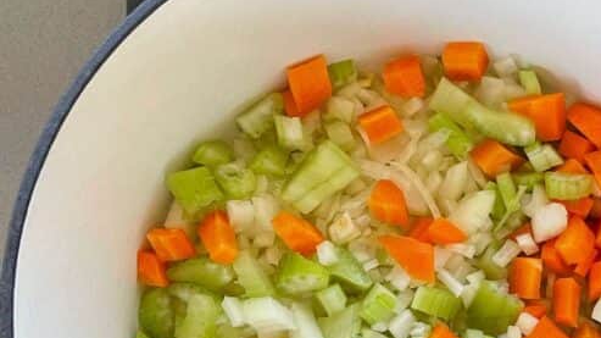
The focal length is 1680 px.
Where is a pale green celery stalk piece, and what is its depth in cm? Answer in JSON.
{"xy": [482, 115], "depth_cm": 62.2}
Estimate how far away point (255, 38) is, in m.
0.594
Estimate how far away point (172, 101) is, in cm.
59.1
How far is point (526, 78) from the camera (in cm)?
62.3
